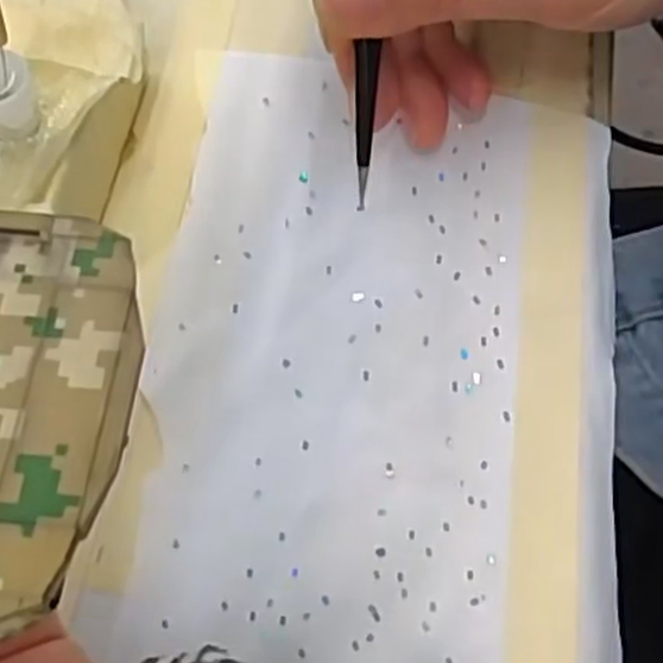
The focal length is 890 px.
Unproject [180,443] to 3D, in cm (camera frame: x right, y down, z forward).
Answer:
(-3.5, 2.5, 20.6)

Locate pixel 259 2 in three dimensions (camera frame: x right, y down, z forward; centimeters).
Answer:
(-2.1, -9.5, 24.8)

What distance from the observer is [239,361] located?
0.699 ft

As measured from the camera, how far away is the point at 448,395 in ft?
0.691

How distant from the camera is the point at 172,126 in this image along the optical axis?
0.768 feet

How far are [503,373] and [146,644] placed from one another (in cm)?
9.7

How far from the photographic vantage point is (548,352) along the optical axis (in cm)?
21.4

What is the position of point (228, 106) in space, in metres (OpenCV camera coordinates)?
(-0.028, -0.061, 0.236)

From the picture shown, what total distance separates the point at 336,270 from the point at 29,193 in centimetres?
7.5

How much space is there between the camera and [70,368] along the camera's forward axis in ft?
0.344

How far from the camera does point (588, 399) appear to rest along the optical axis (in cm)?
21.3

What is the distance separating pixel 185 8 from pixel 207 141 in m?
0.045

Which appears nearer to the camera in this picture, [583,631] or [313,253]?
[583,631]

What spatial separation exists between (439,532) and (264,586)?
0.128 ft

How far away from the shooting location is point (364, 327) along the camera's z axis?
0.216 meters

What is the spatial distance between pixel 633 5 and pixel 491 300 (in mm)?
77

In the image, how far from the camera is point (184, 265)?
0.220 metres

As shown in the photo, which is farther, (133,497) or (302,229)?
(302,229)

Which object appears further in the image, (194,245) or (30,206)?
(194,245)

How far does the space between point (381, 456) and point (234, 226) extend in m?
0.068

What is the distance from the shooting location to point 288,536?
0.658 ft
